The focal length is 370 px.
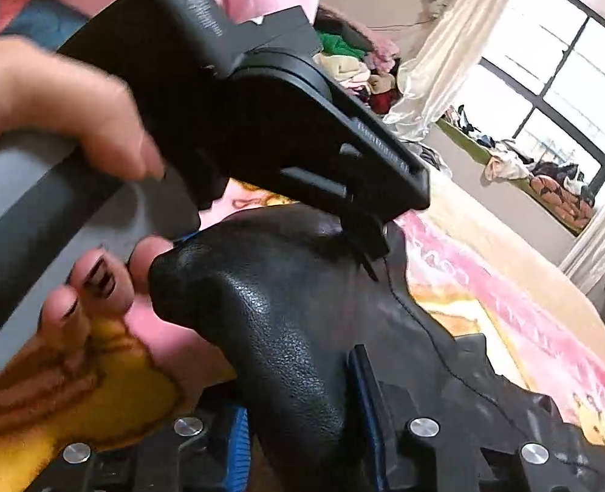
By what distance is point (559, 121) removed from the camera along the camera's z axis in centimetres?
268.0

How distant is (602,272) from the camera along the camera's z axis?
2.099 meters

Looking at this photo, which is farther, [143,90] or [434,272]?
[434,272]

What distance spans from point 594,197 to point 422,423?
308.7 cm

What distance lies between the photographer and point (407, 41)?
7.941ft

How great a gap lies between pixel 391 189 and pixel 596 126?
3.730 metres

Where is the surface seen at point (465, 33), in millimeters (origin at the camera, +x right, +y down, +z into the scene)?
(1157, -1534, 2174)

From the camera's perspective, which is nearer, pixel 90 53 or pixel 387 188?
pixel 90 53

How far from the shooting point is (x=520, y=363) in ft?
1.328

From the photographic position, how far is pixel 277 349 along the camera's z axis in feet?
0.316

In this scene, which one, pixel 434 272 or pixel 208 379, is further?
pixel 434 272

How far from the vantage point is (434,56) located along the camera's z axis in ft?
7.515

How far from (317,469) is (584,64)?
3.873 m

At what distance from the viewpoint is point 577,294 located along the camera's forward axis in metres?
1.234

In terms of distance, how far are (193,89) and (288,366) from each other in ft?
0.255

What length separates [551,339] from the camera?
1.756 ft

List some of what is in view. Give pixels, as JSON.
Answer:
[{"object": "large dark-framed window", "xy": [562, 88]}]

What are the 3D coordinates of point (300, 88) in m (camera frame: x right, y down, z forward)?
(0.000, -0.043, 0.096)
